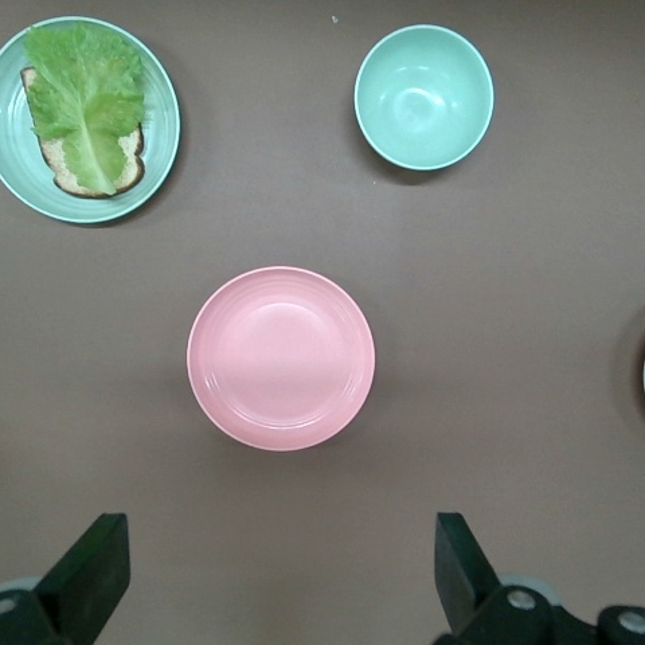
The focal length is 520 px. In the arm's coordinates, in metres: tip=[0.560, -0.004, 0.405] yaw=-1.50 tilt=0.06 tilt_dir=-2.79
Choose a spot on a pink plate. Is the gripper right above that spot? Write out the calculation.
Pink plate: at (280, 352)
Where the gripper would land: (300, 331)
Offset right in the image ≈ -0.023 m
Offset up in the image ≈ -0.023 m
Image right, in the arm's axes = (cos(yaw), sin(yaw)) = (cos(-1.50), sin(-1.50)) = (0.071, -0.997)
Image up, in the arm's axes = (-sin(yaw), cos(yaw)) = (0.997, 0.071)
Move = offset right · image right + offset up · image up = -0.023 · (0.071, -0.997) + (-0.023) · (0.997, 0.071) = (-0.025, 0.021) m
Target = tip + move = (0.560, -0.004) + (-0.025, 0.021) = (0.535, 0.017) m
Length of the move = √((-0.025)² + 0.021²) = 0.033 m
Lined up (within 0.02 m)? 0.033 ≥ 0.02, so no
